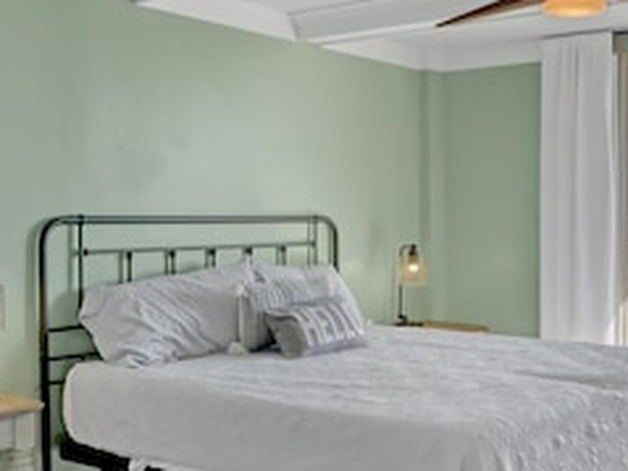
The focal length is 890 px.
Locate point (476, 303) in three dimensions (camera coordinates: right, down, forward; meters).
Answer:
(1.20, 0.49, 6.42)

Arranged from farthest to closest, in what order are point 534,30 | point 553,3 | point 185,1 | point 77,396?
1. point 534,30
2. point 185,1
3. point 77,396
4. point 553,3

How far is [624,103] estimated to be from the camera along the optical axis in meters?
5.57

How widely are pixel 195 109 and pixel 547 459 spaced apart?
2.75m

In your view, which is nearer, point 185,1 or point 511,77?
point 185,1

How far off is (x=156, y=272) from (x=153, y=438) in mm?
1177

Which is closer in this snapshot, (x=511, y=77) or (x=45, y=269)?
(x=45, y=269)

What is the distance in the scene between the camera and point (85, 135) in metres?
4.36

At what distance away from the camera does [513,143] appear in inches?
243

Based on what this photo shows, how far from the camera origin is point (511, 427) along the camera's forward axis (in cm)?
293

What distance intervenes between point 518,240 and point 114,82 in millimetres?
3039

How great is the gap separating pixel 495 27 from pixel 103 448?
3.42 metres

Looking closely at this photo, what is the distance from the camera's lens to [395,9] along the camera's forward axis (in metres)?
5.05

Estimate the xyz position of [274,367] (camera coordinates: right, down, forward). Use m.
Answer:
(-0.16, 0.57, 3.97)

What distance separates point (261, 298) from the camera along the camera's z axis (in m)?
4.51

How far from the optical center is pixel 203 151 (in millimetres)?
4912

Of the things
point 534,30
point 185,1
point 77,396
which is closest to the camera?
point 77,396

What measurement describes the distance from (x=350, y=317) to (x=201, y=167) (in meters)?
1.15

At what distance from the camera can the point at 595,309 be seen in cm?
558

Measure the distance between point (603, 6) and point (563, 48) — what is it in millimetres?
2741

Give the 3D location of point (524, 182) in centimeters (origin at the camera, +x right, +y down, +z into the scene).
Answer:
(148, -37, 614)

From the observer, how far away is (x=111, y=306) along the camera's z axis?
419 cm

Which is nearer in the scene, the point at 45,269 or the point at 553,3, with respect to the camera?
the point at 553,3
